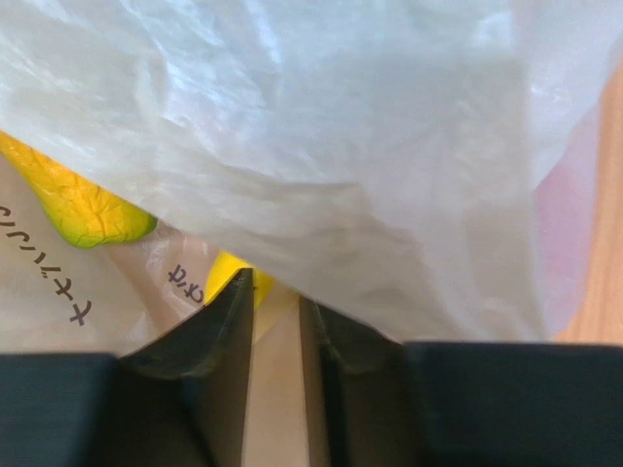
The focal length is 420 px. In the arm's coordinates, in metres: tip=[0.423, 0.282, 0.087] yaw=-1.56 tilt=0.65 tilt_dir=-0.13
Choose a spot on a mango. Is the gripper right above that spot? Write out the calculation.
Mango: pixel (75, 199)
Spot straight below the gripper: (269, 264)
Gap right in the picture ≈ -0.073 m
Gap up in the picture ≈ 0.027 m
Picture right, in the arm's axes = (cos(yaw), sin(yaw)) = (cos(-1.56), sin(-1.56)) = (0.011, -1.000)
Picture up, in the arm's axes = (-sin(yaw), cos(yaw)) = (1.000, 0.011)
Move = gap right × picture right + gap up × picture up = -0.073 × (0.011, -1.000) + 0.027 × (1.000, 0.011) = (0.026, 0.073) m
New position = tip + move = (0.423, 0.282) + (0.026, 0.073) = (0.449, 0.355) m
Distance to move = √(0.026² + 0.073²) = 0.077 m
Lined up (within 0.02 m)? 0.077 ≥ 0.02, so no
